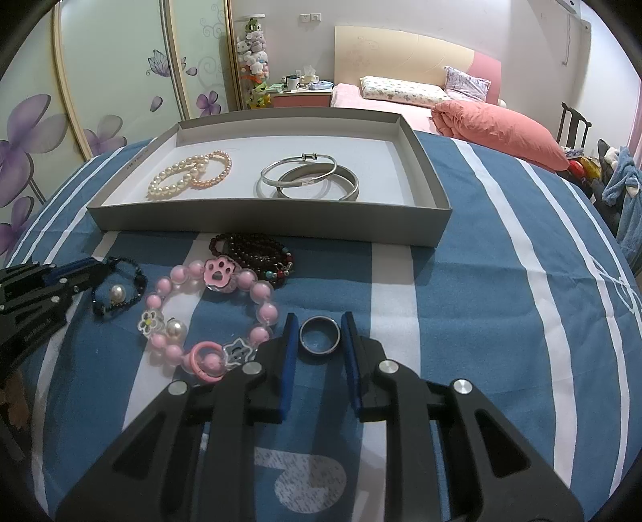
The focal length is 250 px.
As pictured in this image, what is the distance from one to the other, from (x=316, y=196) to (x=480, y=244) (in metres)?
0.138

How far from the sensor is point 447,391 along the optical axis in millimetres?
62

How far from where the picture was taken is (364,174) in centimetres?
22.0

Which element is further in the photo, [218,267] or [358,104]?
[358,104]

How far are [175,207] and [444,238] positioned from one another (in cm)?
19.8

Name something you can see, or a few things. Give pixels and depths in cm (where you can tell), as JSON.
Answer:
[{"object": "blue striped cloth", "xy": [462, 289], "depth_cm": 14.0}, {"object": "grey tray", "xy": [265, 225], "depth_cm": 15.9}, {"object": "pink bead bracelet", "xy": [209, 313]}, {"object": "steel ring", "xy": [320, 334]}, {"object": "silver bangles", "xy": [309, 181]}]

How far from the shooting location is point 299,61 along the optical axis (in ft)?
5.078

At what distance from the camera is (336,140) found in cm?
26.8

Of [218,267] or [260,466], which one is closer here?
[260,466]

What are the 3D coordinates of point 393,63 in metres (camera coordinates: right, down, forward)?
(0.584, -1.582, 1.427)

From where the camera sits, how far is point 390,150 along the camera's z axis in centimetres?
25.4

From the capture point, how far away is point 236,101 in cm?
179.4

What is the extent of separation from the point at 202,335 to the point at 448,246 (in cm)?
17.3

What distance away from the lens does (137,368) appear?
107mm

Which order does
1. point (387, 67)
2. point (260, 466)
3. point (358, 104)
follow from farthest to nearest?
point (387, 67), point (358, 104), point (260, 466)

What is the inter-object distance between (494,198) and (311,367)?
0.793 feet

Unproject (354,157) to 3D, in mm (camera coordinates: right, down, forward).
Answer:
(37, -110, 241)

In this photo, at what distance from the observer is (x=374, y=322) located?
0.425 ft
